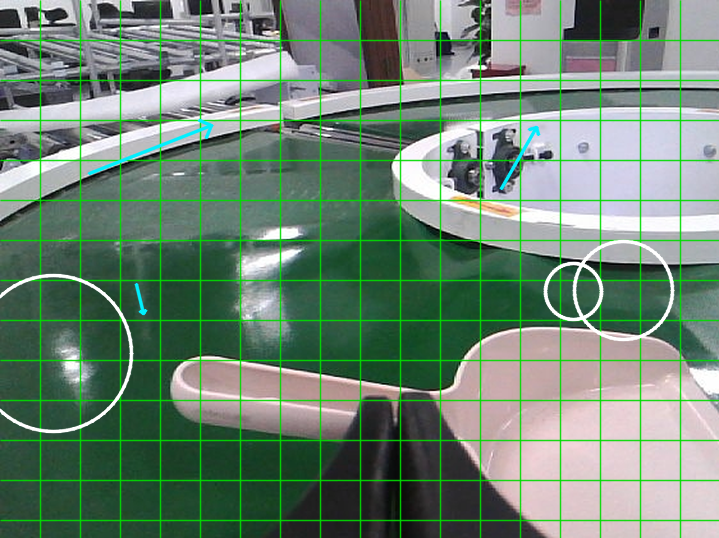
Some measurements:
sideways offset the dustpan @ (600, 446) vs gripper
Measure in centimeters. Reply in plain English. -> It's 11.7 cm right.
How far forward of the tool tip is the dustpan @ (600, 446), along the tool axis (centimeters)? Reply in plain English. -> That'd be 18.6 cm.
